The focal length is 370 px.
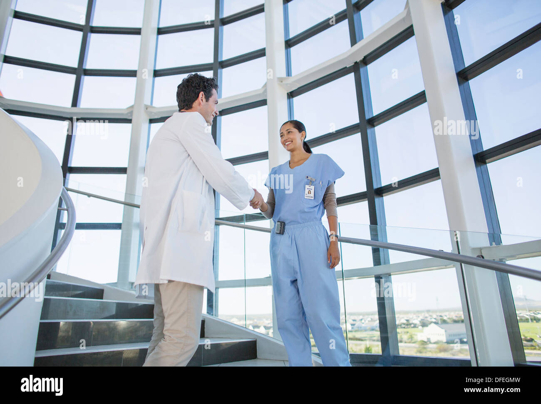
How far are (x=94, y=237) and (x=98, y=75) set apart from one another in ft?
14.1

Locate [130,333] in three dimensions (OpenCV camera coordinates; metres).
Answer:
(-0.89, 0.84, 2.36)

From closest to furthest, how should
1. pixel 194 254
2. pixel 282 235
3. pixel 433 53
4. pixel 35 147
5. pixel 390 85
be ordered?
pixel 194 254 → pixel 282 235 → pixel 35 147 → pixel 433 53 → pixel 390 85

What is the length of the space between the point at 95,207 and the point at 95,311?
1.40m

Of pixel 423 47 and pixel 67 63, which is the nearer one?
pixel 423 47

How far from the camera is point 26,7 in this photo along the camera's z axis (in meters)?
6.41

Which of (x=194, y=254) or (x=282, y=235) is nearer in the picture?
(x=194, y=254)

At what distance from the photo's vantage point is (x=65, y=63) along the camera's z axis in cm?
646

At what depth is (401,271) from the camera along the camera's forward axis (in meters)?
2.26

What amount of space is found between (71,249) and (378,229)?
9.27 ft

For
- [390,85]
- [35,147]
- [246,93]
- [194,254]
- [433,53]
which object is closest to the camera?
[194,254]

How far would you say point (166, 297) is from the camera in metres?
1.33

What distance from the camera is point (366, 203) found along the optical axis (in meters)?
4.71

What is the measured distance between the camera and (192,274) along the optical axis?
52.2 inches

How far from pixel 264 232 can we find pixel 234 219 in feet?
1.01

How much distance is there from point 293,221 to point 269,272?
4.50 feet

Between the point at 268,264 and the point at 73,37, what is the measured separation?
6085 millimetres

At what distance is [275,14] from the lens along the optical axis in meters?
6.00

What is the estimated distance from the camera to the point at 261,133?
19.4 ft

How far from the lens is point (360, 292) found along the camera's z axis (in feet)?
7.26

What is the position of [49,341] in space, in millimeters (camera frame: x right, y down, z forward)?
(-1205, 763, 2018)

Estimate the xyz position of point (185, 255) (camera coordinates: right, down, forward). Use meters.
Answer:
(-0.31, 0.19, 1.35)

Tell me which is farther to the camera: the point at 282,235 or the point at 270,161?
the point at 270,161
